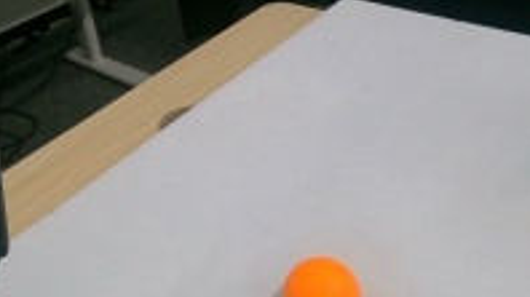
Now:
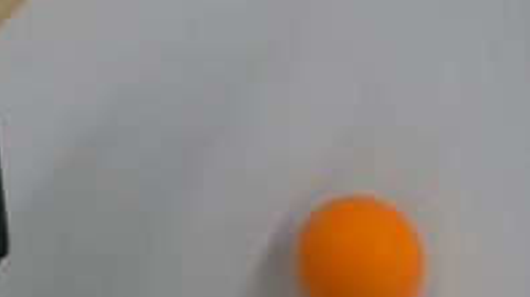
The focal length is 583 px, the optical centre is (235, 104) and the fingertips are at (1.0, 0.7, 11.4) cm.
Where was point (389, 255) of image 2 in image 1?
[337, 289]
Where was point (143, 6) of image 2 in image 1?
[213, 157]
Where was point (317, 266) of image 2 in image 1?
[291, 292]
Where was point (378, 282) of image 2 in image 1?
out of view
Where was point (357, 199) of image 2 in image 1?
[323, 259]
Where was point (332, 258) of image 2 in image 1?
[300, 287]
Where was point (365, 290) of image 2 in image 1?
out of view
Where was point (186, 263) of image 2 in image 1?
out of view
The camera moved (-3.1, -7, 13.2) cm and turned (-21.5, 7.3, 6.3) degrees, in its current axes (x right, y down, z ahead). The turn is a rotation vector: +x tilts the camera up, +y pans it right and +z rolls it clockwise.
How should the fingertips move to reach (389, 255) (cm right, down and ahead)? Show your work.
Same point in image 1: (337, 289)
Lens distortion: small
With the camera's turn undone = (337, 289) rotated by (21.5, -7.3, -6.3) degrees = (265, 56)
Parallax in y = 56 − 255 = -199 px
Pixels from centre = 56 − 104 = -48 px
Depth = (focal length × move down − pixels from centre × move ahead) ÷ parallax = (583 × (-7) − (-48) × 13.2) ÷ (-199) = (-4081 − (-633.6)) ÷ (-199) = -3447.4 ÷ (-199) = 17.3 cm
Right of the camera = (x − centre x) × depth ÷ focal length = (389 − 235) × 17.3 ÷ 583 = 4.6 cm
Down from the camera = (y − centre y) × depth ÷ focal length = (255 − 104) × 17.3 ÷ 583 = 4.5 cm
From the fingertips = (right, down, depth) − fingertips = (4.6, 4.5, 17.3) − (1.0, 0.7, 11.4) = (3.6, 3.8, 5.9) cm
Between the fingers? no
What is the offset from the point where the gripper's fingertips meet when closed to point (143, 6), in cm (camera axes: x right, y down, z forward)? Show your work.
Same point in image 1: (213, 157)
Lens distortion: small
With the camera's turn undone = (213, 157) rotated by (21.5, -7.3, -6.3) degrees = (129, -61)
Parallax in y = -61 − 6 = -67 px
Pixels from centre = -61 − 104 = -165 px
Depth = (focal length × move down − pixels from centre × move ahead) ÷ parallax = (583 × (-7) − (-165) × 13.2) ÷ (-67) = (-4081 − (-2178)) ÷ (-67) = -1903 ÷ (-67) = 28.4 cm
Right of the camera = (x − centre x) × depth ÷ focal length = (143 − 235) × 28.4 ÷ 583 = -4.5 cm
Down from the camera = (y − centre y) × depth ÷ focal length = (6 − 104) × 28.4 ÷ 583 = -4.8 cm
From the fingertips = (right, down, depth) − fingertips = (-4.5, -4.8, 28.4) − (1.0, 0.7, 11.4) = (-5.5, -5.5, 17.0) cm
Between the fingers? no
